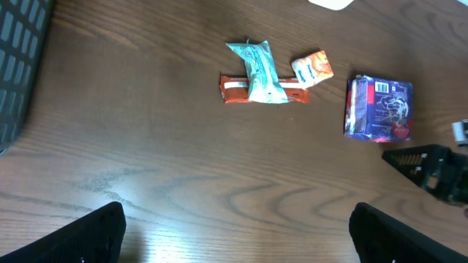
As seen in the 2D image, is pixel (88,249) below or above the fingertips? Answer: Below
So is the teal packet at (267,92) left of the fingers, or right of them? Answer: Right
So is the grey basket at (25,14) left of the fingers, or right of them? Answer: Left
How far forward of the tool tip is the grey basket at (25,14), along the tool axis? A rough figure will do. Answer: About 22 cm
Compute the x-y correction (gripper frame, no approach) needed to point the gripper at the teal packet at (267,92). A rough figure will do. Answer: 5 cm right / 4 cm down
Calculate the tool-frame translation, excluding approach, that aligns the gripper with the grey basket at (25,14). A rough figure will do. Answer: 23 cm left / 7 cm up
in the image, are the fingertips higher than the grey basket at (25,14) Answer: No
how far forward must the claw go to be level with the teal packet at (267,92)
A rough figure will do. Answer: About 30 cm
